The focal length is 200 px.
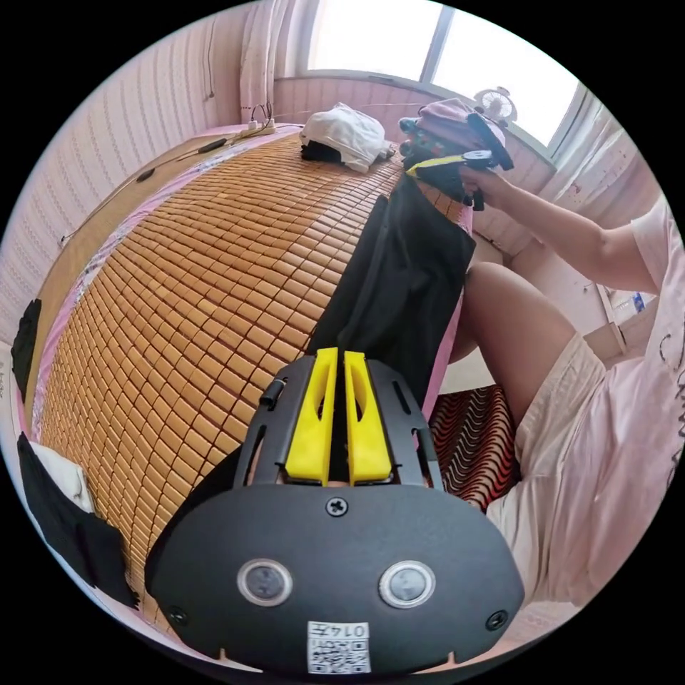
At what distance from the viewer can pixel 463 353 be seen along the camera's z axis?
550 mm

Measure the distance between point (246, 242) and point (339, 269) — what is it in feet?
0.707

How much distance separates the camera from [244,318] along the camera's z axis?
0.303 metres

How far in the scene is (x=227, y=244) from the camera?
0.359m

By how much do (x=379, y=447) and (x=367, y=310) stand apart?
268 mm

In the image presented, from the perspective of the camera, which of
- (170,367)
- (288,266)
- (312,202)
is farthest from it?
(312,202)

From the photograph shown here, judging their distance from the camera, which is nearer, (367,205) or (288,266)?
(288,266)

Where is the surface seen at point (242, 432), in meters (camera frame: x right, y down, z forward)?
(-0.142, 0.118, 0.244)

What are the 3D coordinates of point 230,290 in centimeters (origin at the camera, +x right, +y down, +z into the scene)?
(-20.8, -10.5, 32.2)

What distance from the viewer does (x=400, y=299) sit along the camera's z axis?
0.329 metres

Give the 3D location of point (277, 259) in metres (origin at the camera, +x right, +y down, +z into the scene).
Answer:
(-0.130, -0.170, 0.352)

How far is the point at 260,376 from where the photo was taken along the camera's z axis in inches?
10.78

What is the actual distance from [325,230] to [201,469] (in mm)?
489

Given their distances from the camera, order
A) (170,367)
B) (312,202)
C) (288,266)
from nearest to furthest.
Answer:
(170,367), (288,266), (312,202)

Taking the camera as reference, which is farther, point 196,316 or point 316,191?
point 316,191

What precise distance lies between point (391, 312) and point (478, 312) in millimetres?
235

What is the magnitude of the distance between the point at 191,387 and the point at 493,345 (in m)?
0.562

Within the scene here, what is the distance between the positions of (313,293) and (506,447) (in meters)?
0.458

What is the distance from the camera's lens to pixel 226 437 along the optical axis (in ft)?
0.780

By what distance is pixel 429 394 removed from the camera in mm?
317

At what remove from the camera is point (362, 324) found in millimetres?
309

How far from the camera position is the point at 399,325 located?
1.036ft

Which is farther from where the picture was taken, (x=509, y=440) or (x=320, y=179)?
(x=320, y=179)
